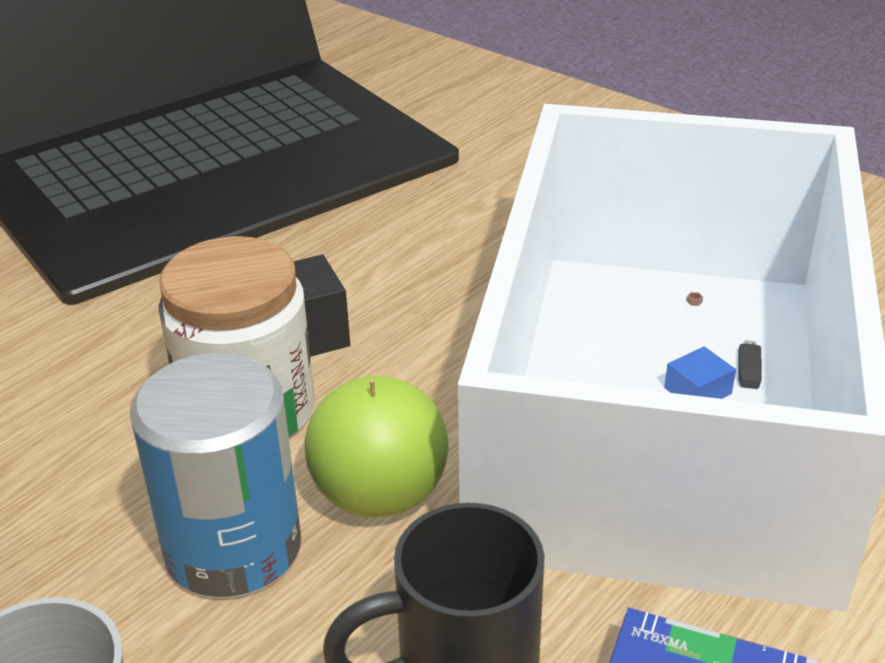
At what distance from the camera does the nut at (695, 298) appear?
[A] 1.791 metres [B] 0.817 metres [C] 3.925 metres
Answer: [B] 0.817 metres
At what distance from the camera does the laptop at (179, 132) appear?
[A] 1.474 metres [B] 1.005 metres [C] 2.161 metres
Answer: [B] 1.005 metres
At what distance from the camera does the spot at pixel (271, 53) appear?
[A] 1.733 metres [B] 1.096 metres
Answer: [B] 1.096 metres
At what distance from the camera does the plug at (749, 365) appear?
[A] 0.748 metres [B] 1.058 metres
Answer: [A] 0.748 metres
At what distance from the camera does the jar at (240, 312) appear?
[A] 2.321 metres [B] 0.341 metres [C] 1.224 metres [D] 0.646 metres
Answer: [D] 0.646 metres
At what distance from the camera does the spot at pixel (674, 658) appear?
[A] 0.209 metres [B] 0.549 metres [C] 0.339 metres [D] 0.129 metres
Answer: [B] 0.549 metres
